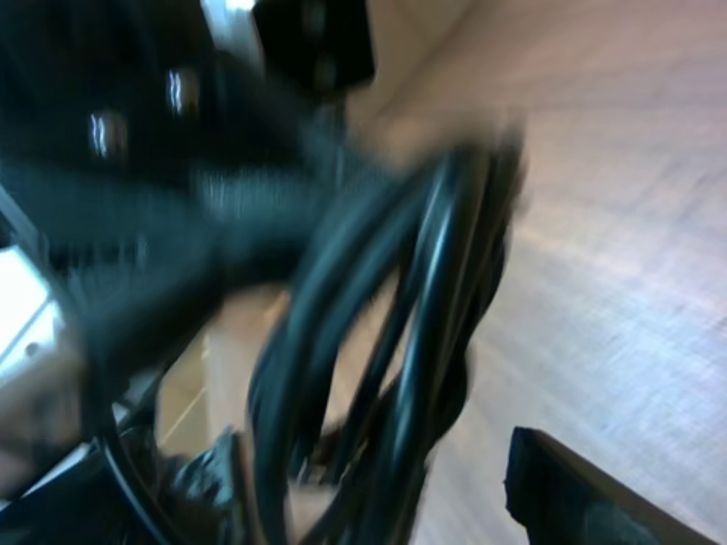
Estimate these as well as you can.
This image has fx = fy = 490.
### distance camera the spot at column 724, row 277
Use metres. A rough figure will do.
0.28

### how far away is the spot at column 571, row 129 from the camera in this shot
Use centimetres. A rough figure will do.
46

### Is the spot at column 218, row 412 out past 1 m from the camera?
No

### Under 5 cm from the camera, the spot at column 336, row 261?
No

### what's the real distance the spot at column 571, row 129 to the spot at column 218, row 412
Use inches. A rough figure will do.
21

